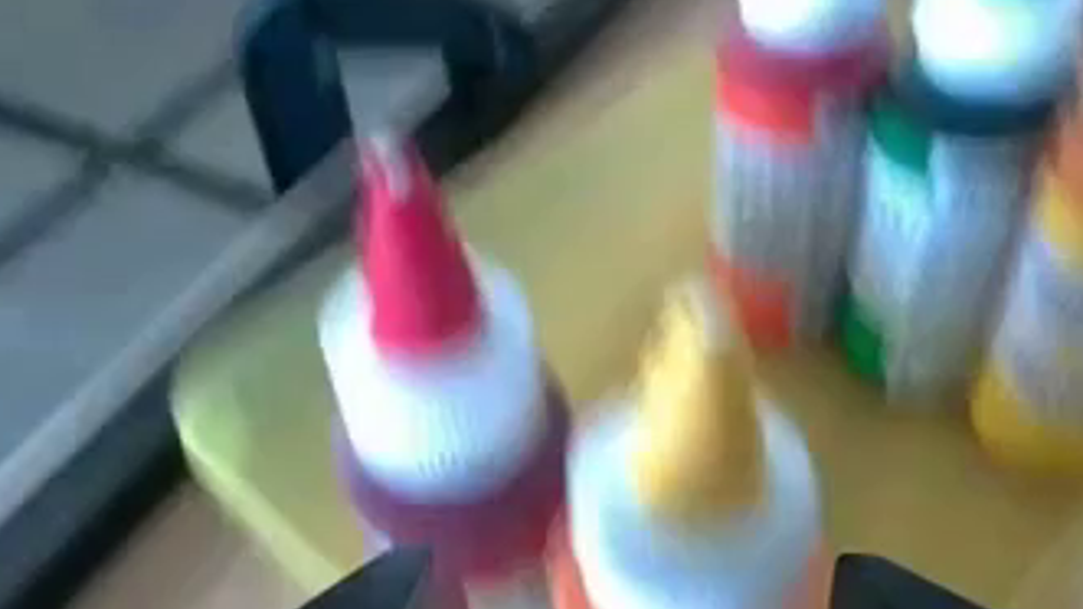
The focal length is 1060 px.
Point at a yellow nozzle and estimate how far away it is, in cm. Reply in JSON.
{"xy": [695, 394], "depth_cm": 10.4}
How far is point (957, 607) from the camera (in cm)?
9.1
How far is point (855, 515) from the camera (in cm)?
22.5
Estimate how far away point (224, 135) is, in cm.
189.7
